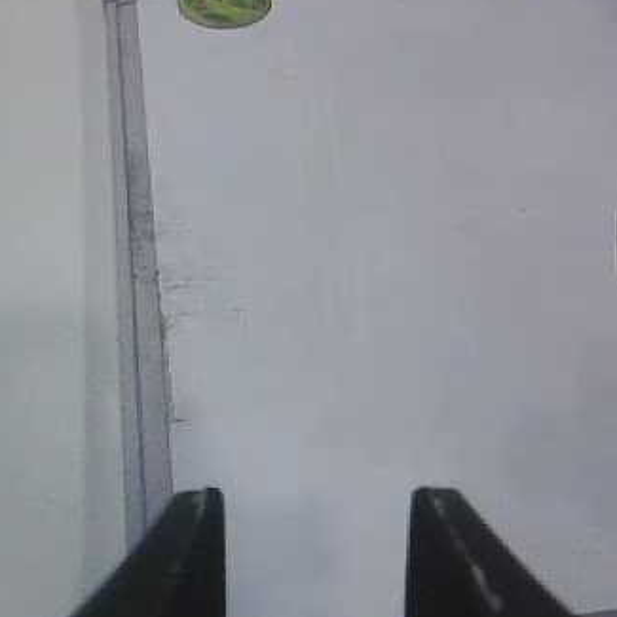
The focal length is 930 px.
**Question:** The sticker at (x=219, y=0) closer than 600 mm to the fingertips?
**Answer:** Yes.

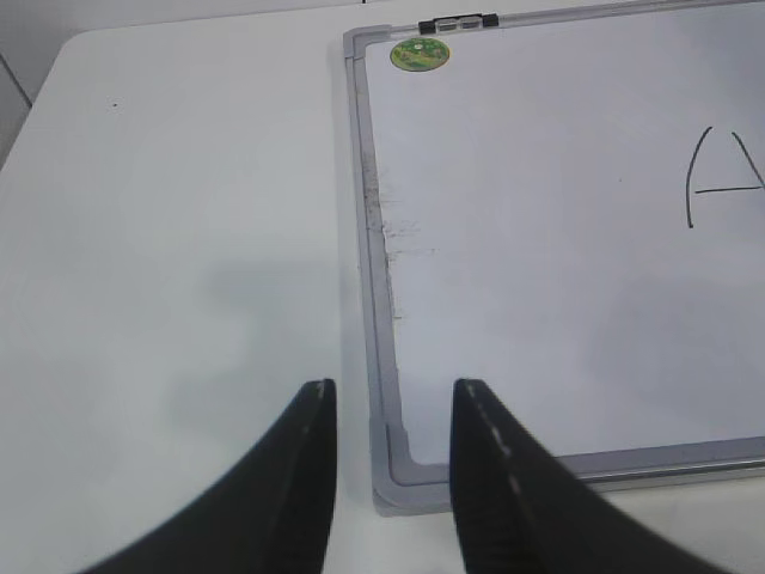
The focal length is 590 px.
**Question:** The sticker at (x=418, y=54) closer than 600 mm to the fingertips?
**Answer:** Yes.

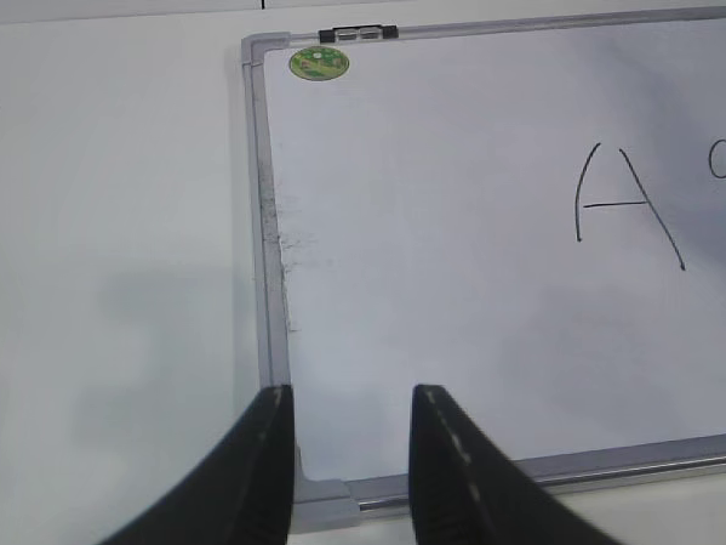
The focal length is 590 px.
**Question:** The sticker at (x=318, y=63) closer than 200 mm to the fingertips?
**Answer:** No.

